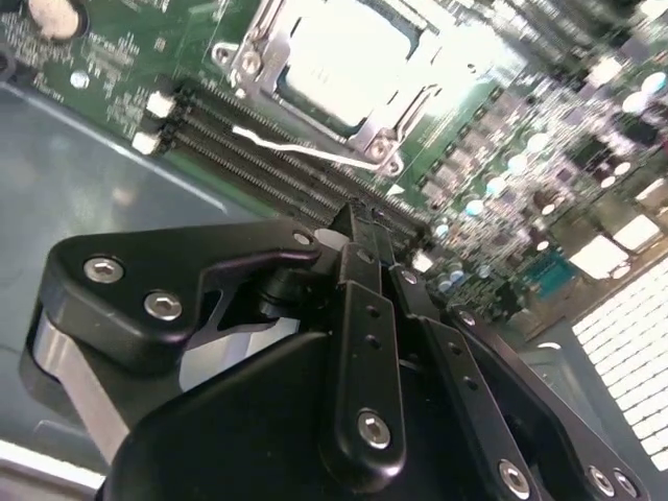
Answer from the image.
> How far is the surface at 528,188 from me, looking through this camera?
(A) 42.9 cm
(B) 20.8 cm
B
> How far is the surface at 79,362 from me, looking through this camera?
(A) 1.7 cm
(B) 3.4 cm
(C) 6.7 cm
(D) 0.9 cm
C
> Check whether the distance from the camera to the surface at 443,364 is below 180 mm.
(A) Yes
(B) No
A
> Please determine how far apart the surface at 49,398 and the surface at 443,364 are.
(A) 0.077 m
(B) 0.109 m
A
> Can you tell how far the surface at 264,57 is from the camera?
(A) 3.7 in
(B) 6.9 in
B
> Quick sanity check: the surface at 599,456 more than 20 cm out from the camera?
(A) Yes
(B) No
B
